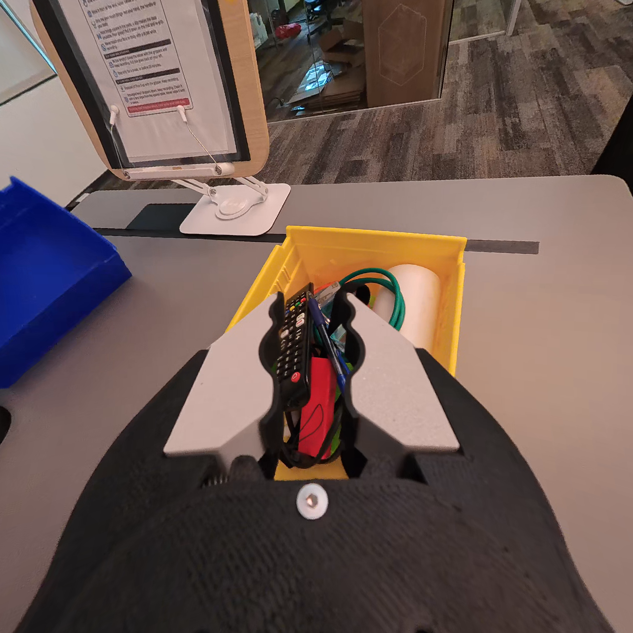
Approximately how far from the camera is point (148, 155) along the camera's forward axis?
1.416 ft

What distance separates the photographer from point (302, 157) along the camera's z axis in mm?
2128

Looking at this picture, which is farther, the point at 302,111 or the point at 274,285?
the point at 302,111

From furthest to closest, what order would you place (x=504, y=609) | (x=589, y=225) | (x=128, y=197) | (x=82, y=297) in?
(x=128, y=197)
(x=82, y=297)
(x=589, y=225)
(x=504, y=609)

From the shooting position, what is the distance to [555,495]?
0.231m

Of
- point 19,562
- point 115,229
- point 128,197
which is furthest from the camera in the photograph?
point 128,197

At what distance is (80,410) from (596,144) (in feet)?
7.995

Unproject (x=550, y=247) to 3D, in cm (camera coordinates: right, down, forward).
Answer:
(32.2, -9.5, 36.5)

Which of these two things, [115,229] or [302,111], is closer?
[115,229]

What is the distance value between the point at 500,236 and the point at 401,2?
95.93 inches

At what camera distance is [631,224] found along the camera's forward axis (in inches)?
14.11

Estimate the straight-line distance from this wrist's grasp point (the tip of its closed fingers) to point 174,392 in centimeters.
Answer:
9.2

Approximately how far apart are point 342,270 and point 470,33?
161.42 inches

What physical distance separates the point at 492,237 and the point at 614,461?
0.964ft

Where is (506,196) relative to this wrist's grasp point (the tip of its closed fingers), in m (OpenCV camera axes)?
(0.311, -0.181, 0.279)

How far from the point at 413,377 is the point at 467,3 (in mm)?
5404

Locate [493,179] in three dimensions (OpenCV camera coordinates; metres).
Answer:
(0.306, -0.237, 0.460)

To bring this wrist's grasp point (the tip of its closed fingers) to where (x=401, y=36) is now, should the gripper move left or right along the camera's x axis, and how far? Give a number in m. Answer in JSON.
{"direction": "right", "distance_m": 0.614}

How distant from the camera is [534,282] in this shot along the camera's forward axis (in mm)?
343

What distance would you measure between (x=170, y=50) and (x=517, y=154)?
1948mm

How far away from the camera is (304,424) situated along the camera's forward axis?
253 millimetres

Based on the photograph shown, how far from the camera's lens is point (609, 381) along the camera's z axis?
0.268 m

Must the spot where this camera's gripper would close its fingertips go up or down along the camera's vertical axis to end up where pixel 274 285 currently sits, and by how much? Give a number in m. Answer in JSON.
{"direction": "up", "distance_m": 0.026}

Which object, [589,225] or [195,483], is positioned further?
[589,225]

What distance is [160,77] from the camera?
359mm

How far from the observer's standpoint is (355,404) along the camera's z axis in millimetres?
73

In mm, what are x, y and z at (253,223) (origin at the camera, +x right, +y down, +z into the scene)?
(-128, -188, 535)
